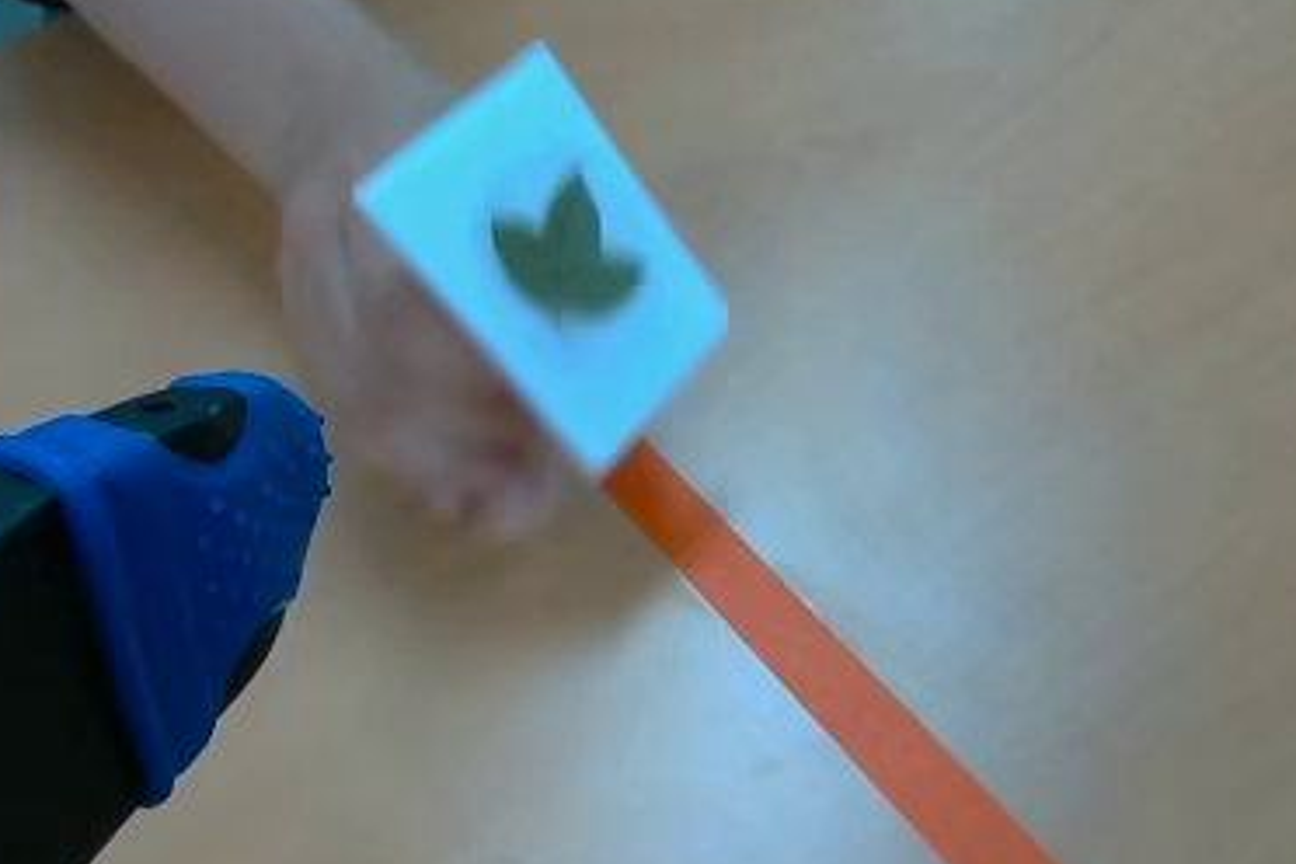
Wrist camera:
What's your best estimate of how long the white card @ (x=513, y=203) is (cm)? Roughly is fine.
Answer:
9
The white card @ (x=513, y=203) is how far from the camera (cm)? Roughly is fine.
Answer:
33
